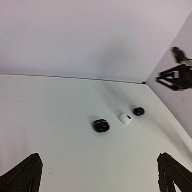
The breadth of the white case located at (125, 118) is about 2 in.
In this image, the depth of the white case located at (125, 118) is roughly 20 in.
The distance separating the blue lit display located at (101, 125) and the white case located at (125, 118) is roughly 5 in.
